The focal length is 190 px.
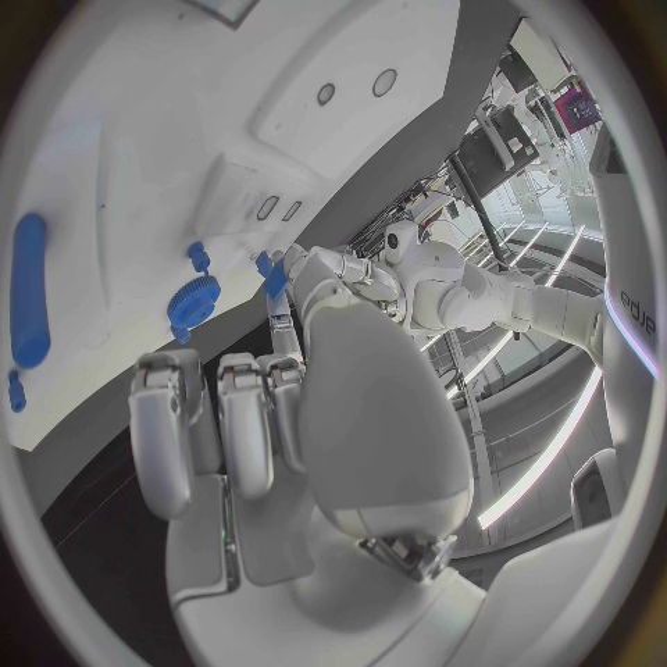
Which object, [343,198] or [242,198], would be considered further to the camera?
[343,198]

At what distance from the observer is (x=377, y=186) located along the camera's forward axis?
298mm

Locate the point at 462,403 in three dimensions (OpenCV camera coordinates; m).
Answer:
(2.485, 1.047, 2.848)

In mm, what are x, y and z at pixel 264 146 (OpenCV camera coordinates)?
(-39, -93, 91)

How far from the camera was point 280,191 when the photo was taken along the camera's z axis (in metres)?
0.13

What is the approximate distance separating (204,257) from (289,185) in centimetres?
8.2

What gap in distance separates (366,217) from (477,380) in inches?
150.51

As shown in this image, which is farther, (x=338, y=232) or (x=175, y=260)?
(x=338, y=232)

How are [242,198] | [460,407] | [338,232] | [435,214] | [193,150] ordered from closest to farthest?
1. [193,150]
2. [242,198]
3. [338,232]
4. [435,214]
5. [460,407]

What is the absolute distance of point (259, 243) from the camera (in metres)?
0.20

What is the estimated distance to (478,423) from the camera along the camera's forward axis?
1.99 metres

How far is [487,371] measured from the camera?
110.86 inches

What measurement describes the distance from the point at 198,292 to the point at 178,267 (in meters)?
0.04

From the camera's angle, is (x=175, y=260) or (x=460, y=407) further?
(x=460, y=407)

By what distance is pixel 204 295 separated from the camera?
0.17 metres

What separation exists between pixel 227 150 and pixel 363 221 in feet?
1.46

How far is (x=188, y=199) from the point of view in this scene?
0.269 feet

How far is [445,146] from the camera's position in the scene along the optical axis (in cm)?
28.9

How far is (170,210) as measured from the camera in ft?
0.25

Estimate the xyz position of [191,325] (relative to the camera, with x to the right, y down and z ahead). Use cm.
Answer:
(-14.8, -0.6, 17.1)

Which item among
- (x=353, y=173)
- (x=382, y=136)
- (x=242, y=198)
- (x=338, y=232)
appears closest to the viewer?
(x=242, y=198)

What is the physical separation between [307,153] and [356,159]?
8.4 centimetres

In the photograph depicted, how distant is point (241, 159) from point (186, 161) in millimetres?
32
